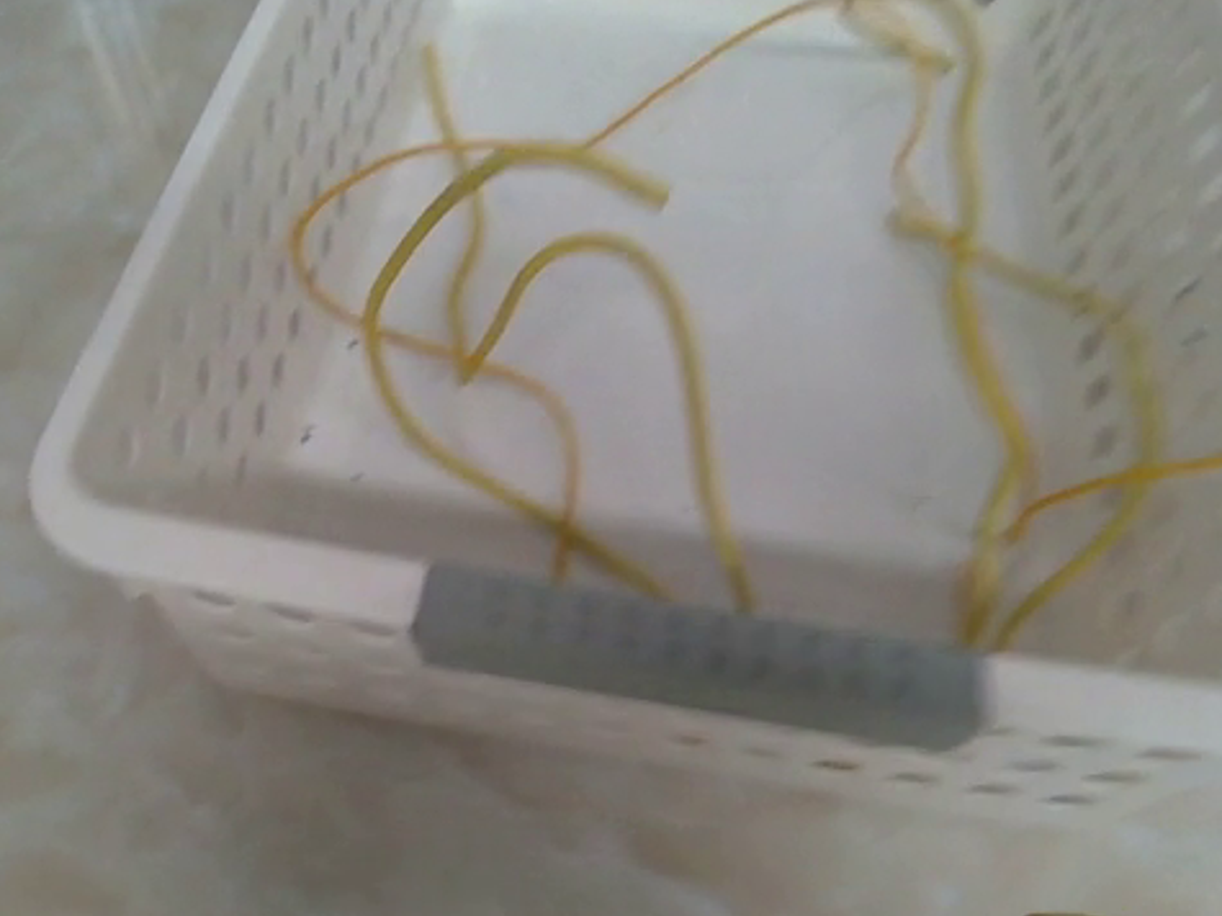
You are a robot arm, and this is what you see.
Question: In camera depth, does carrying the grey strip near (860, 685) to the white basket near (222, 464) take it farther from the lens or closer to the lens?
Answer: farther

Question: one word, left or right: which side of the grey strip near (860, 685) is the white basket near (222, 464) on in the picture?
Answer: left

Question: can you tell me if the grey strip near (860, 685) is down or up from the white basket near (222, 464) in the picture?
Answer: down

